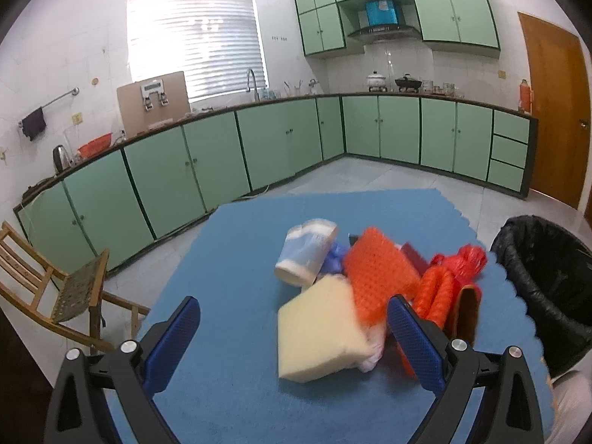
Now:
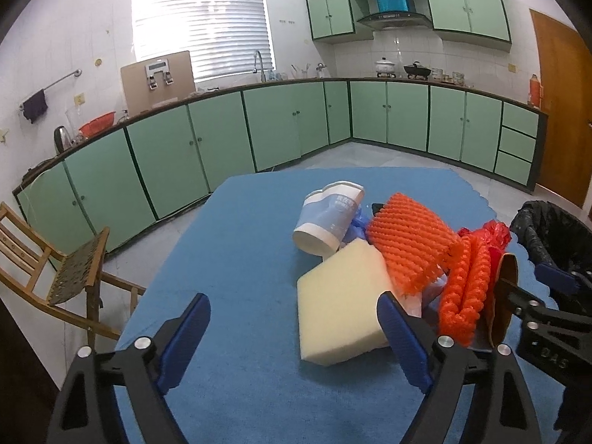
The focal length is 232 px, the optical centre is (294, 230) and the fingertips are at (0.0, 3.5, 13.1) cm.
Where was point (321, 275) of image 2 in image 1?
[299, 305]
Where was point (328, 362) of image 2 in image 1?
[303, 380]
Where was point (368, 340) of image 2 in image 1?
[336, 362]
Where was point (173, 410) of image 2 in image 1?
[163, 413]
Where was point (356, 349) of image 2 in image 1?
[326, 370]
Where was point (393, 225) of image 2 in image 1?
[362, 261]
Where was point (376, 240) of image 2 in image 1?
[349, 273]
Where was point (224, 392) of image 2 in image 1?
[214, 403]
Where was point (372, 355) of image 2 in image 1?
[343, 374]
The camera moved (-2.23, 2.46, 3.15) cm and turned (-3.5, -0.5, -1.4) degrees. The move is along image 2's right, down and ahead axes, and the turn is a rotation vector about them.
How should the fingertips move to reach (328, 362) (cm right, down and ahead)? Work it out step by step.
In image 1: (303, 380)
Lens distortion: too large to triangulate
Estimated depth: about 16.2 cm
Right of the camera: about 2.8 cm
Down from the camera: about 10.6 cm
Offset = (right, down, depth) - fingertips = (2.8, 10.6, 16.2) - (0.0, 3.5, 13.1) = (2.8, 7.1, 3.1) cm
Between the fingers? no
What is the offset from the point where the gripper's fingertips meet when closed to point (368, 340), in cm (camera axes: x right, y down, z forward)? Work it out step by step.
In image 1: (336, 362)
Lens distortion: too large to triangulate
Estimated depth: about 14.2 cm
Right of the camera: about 5.2 cm
Down from the camera: about 7.7 cm
Offset = (right, down, depth) - fingertips = (5.2, 7.7, 14.2) - (0.0, 3.5, 13.1) = (5.2, 4.2, 1.1) cm
Between the fingers? no
